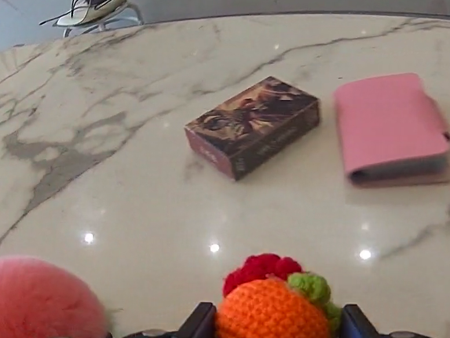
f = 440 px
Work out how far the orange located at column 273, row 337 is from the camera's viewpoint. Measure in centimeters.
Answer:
11.6 centimeters
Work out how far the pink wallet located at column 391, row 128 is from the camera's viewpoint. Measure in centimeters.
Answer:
28.9 centimeters
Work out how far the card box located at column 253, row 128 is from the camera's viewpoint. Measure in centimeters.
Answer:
30.0 centimeters
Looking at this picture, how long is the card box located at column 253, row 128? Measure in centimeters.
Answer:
9.1 centimeters
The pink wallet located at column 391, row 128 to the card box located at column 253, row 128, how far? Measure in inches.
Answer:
3.8 inches
